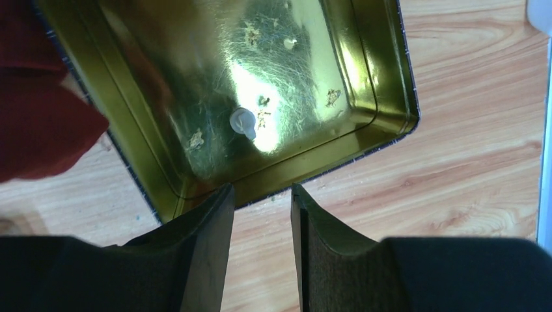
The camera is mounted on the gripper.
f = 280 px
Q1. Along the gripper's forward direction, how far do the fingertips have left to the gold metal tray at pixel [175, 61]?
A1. 8.4 centimetres

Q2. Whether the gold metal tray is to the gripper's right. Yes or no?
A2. no

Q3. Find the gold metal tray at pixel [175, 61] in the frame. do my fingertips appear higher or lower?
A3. lower

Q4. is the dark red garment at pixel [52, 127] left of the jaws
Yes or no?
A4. yes

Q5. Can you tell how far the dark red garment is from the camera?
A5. 10.4 centimetres

